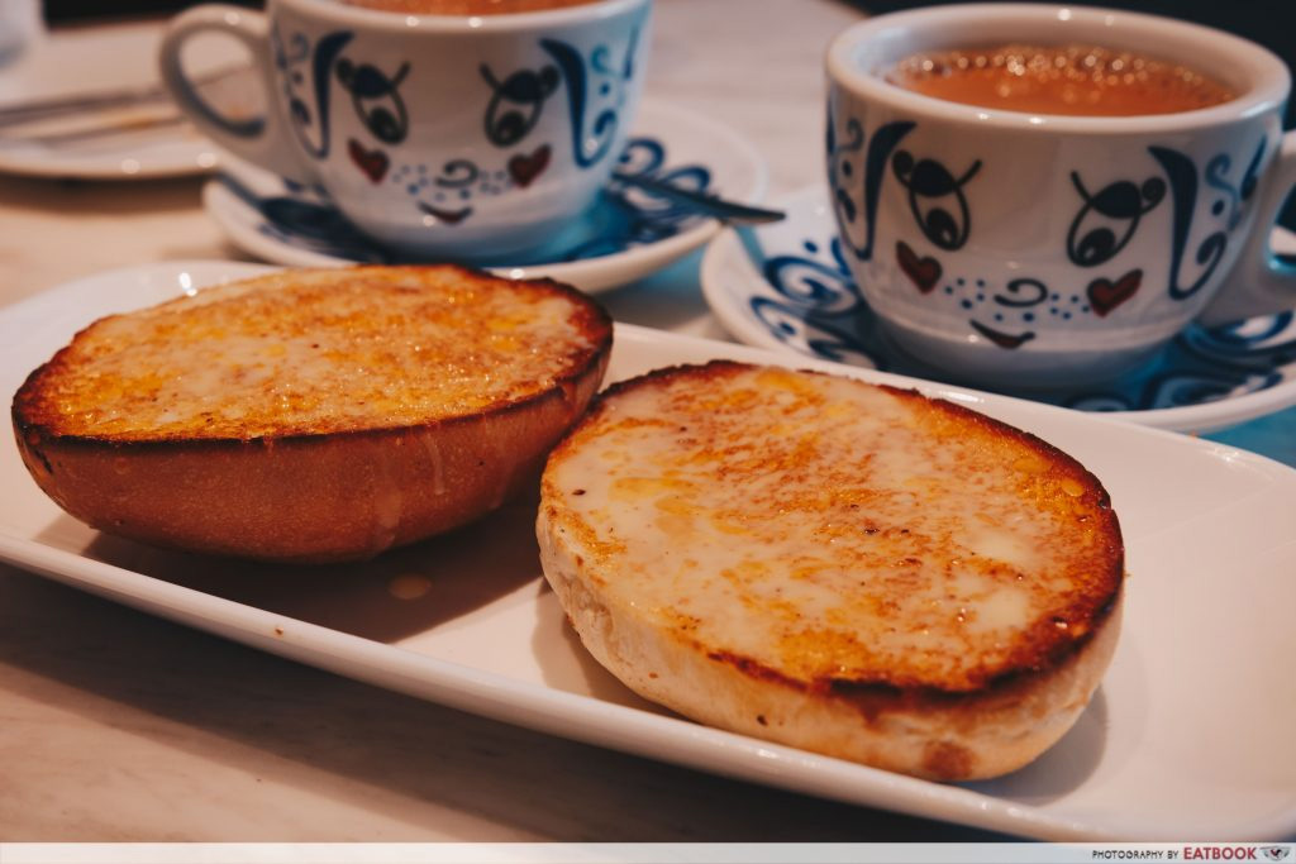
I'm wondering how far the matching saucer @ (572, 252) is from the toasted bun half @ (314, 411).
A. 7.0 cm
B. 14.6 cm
B. 14.6 cm
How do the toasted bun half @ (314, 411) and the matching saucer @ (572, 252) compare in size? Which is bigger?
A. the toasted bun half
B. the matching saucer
B. the matching saucer
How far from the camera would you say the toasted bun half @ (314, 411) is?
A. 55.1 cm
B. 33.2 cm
B. 33.2 cm
